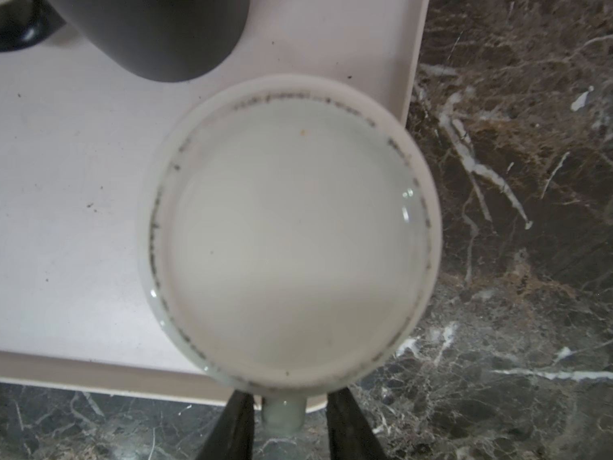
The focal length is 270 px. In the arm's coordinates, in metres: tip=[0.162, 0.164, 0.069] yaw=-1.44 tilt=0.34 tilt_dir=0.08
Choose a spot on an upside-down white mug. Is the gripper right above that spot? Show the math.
Upside-down white mug: at (290, 226)
Going straight down, the gripper lands at: (286, 318)
Offset right in the picture ≈ 0.000 m
Offset up in the picture ≈ 0.056 m
Picture right, in the arm's axes = (cos(yaw), sin(yaw)) = (cos(-1.44), sin(-1.44)) = (0.130, -0.991)
Picture up, in the arm's axes = (-sin(yaw), cos(yaw)) = (0.991, 0.130)
Move = offset right × picture right + offset up × picture up = 0.000 × (0.130, -0.991) + 0.056 × (0.991, 0.130) = (0.055, 0.007) m
Target = tip + move = (0.162, 0.164) + (0.055, 0.007) = (0.217, 0.171) m
Distance to move = √(0.055² + 0.007²) = 0.055 m
Lined up (within 0.02 m)? 0.055 ≥ 0.02, so no
